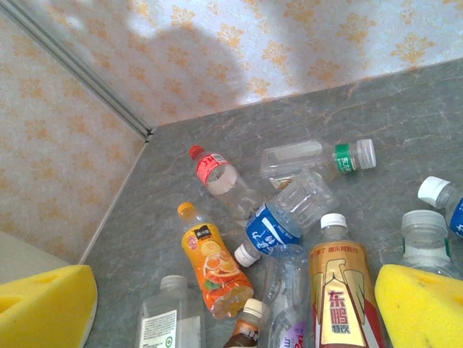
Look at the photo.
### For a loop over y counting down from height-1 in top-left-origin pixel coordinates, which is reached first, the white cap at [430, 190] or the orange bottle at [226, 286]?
The orange bottle

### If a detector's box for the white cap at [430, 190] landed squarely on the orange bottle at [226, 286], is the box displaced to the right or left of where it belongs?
Left

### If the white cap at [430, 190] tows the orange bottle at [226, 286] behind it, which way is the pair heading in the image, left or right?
Right

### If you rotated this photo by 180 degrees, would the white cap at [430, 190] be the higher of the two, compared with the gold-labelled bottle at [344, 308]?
No

